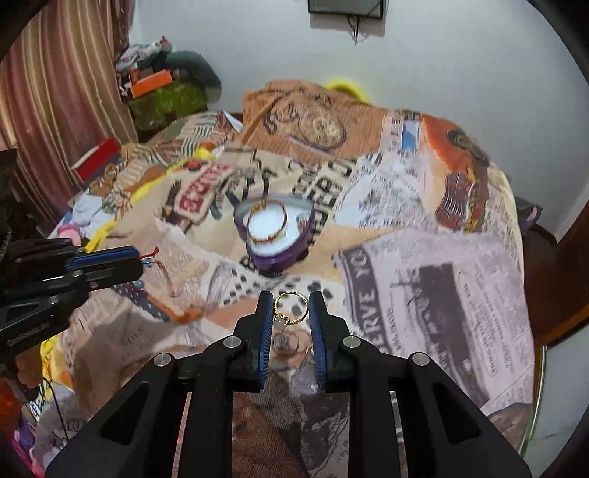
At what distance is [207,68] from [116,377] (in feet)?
5.443

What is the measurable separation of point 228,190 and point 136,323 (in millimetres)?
228

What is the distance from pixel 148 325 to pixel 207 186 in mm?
220

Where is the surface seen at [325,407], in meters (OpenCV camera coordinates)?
(0.027, 0.114, 0.126)

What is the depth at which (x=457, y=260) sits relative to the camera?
8.62 inches

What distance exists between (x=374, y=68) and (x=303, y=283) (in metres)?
1.300

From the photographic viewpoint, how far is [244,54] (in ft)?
3.529

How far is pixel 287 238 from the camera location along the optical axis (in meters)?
0.255

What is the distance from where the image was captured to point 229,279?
249mm

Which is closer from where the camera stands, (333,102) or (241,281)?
(241,281)

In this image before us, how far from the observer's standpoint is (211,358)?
67mm

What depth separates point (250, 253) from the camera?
24.4 cm

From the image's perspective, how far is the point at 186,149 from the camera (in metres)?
0.832

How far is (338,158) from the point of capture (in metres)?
0.499

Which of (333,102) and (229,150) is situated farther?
(333,102)

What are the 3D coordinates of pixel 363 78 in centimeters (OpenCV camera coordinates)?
(42.7, -92.2, 98.0)

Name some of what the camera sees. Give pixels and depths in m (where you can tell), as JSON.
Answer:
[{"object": "pale stone", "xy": [279, 323], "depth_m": 0.177}, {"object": "bedspread", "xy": [423, 257], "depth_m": 0.218}, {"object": "red box", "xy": [98, 162]}]

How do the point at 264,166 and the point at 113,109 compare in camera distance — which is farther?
the point at 113,109
